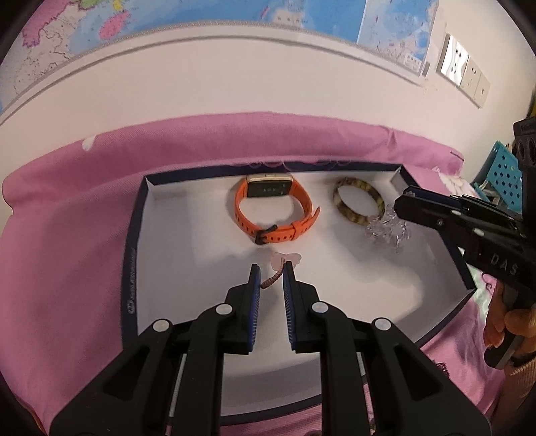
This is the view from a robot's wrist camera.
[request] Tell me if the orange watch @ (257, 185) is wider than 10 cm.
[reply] No
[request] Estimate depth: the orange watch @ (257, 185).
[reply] It's roughly 177 mm from the lens.
